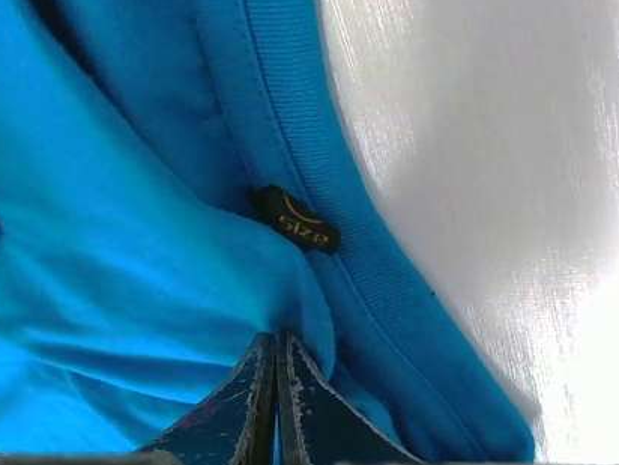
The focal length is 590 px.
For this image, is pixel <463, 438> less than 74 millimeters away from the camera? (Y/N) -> N
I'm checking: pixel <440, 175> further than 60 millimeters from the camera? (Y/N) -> Y
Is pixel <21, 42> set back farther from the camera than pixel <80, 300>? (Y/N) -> N
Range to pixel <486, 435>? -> around 135 millimeters
